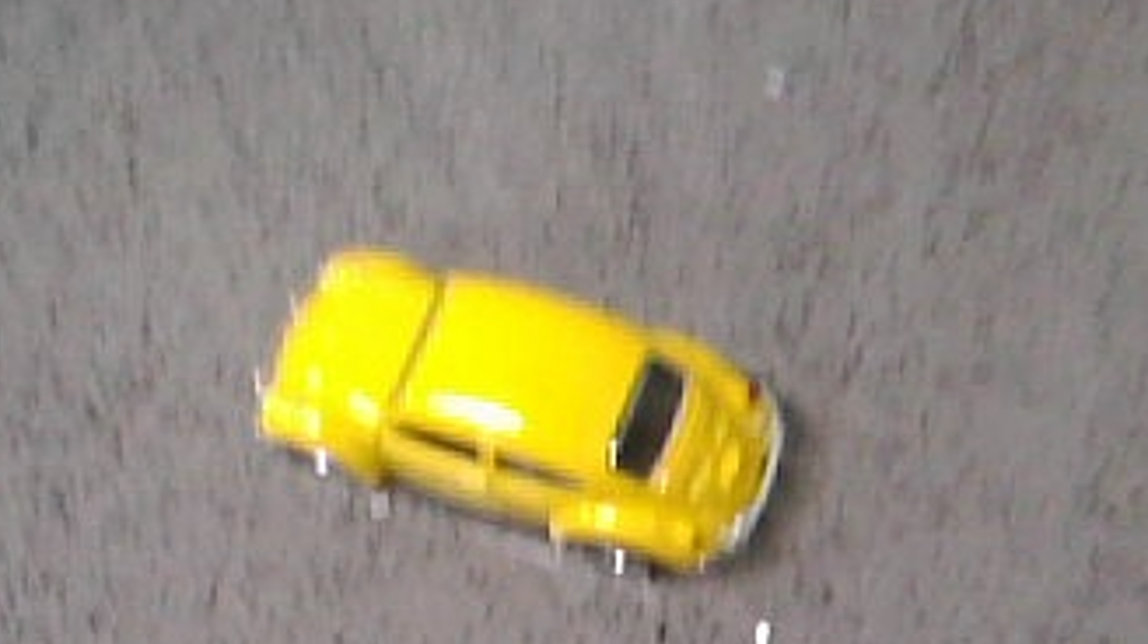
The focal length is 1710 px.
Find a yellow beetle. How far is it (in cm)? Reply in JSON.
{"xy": [512, 400], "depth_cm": 33.3}
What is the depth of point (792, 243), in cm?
37.5
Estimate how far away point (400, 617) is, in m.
0.36
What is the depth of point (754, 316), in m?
0.37
